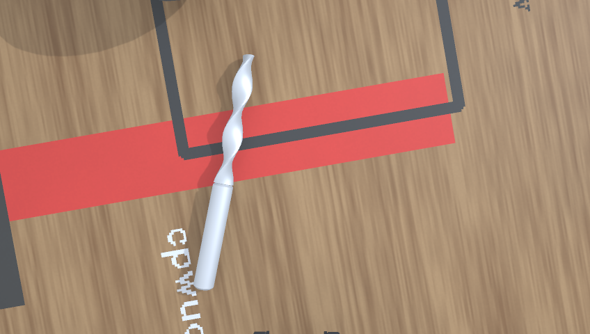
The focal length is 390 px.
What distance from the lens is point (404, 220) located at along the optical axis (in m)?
0.133

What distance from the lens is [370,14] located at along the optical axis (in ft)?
0.433

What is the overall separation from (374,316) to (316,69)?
86mm

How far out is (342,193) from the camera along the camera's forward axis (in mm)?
133

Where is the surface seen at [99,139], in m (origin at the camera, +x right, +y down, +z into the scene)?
(-0.066, -0.009, 0.132)

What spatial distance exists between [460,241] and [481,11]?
79 mm

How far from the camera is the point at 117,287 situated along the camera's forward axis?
13.2 centimetres

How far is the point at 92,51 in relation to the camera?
13.1 centimetres

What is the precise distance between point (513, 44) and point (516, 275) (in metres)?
0.079

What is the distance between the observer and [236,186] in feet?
0.434

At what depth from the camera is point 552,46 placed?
0.435ft

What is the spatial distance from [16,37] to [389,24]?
126 millimetres

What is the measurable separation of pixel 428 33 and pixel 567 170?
0.066 m

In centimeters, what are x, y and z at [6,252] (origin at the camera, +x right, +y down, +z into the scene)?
(-9.7, 2.9, 13.2)

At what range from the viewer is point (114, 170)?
132mm

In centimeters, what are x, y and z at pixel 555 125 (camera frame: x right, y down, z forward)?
(8.9, -1.4, 13.3)

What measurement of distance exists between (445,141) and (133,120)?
0.348ft

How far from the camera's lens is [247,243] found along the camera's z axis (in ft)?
0.435
